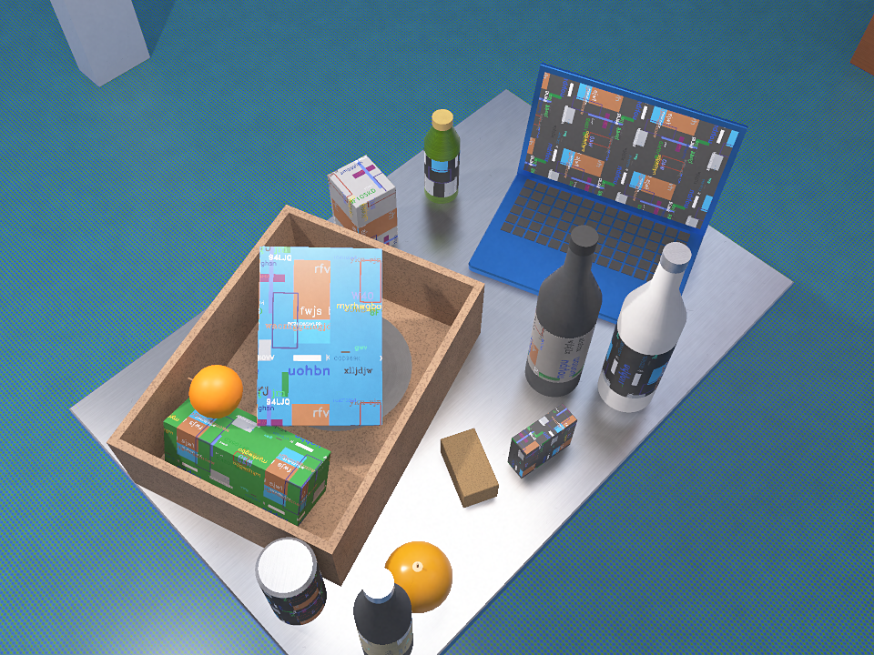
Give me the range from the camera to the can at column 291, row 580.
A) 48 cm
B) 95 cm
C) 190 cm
B) 95 cm
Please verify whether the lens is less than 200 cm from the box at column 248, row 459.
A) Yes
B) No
A) Yes
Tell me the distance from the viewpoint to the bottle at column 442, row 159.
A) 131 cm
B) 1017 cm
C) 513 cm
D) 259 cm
A) 131 cm
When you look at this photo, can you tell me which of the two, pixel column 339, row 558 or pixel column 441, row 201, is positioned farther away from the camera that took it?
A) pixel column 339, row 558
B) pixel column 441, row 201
B) pixel column 441, row 201
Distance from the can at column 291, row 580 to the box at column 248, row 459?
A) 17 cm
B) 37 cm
A) 17 cm
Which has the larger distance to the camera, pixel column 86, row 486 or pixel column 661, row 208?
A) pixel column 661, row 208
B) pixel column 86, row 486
B) pixel column 86, row 486
